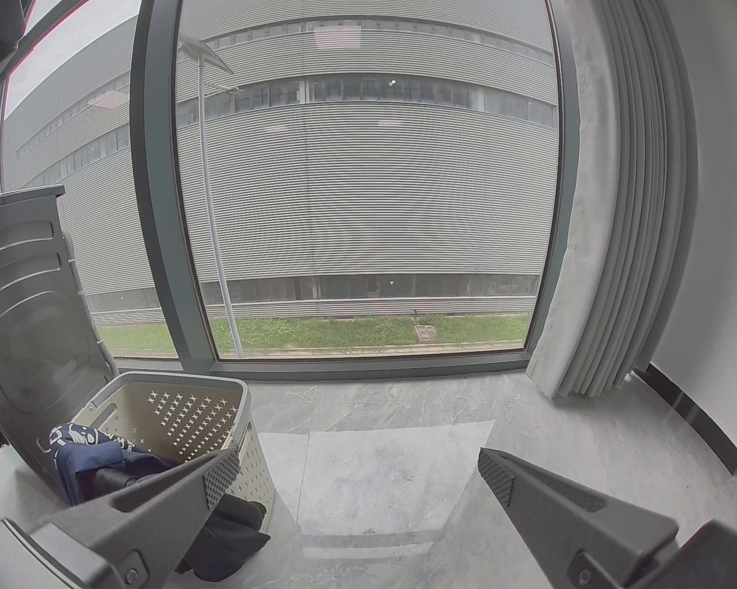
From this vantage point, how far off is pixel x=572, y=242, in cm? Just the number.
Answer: 74.3
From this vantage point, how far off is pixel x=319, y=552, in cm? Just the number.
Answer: 39.7
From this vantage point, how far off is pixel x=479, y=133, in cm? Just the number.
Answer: 80.4
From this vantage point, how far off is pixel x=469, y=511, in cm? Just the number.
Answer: 48.7
